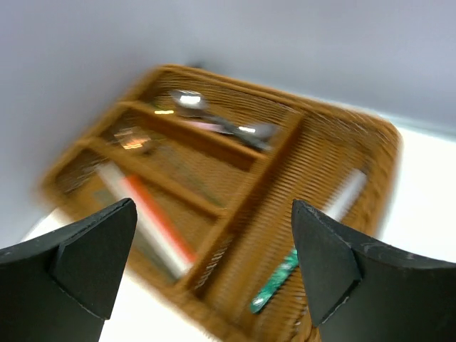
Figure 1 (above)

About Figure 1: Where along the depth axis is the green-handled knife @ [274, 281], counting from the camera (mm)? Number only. 296
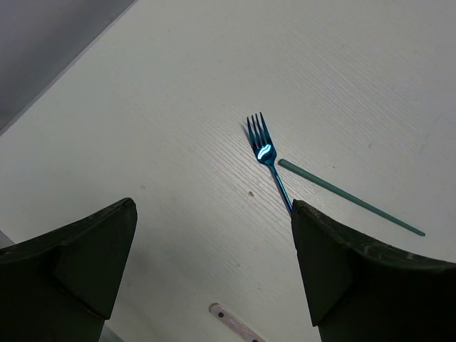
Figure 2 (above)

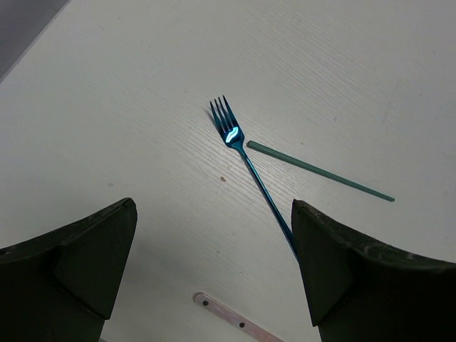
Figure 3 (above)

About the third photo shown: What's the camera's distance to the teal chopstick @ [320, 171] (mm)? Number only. 325
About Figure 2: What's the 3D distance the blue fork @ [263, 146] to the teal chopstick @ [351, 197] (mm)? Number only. 118
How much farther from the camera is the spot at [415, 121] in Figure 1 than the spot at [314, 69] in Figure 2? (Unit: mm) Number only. 85
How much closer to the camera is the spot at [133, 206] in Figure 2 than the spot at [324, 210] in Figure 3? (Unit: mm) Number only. 174
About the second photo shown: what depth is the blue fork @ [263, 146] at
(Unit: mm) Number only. 319
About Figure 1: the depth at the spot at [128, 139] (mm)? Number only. 457
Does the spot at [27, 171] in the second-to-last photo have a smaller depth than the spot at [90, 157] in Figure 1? Yes
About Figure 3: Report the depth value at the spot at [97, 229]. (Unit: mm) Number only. 104
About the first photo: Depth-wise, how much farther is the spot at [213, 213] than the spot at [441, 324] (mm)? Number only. 282
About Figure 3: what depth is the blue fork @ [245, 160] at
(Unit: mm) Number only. 315
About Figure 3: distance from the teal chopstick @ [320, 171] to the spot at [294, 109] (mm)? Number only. 80
